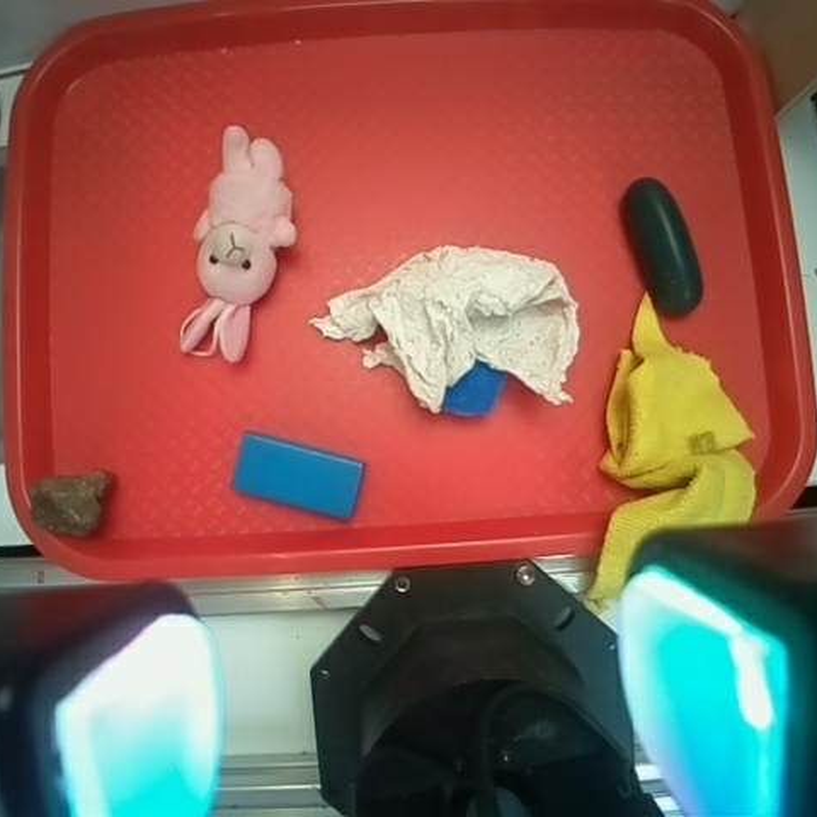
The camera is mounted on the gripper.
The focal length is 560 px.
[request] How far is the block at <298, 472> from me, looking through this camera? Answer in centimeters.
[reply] I'd estimate 27 cm.
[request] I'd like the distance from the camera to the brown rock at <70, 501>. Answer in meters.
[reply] It's roughly 0.26 m from the lens.
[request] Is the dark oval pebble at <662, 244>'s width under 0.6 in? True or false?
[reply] False.
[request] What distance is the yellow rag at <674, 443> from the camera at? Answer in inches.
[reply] 11 in, roughly.
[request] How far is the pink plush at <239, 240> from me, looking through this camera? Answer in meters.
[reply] 0.26 m.
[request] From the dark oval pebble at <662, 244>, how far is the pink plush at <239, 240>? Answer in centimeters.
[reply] roughly 21 cm
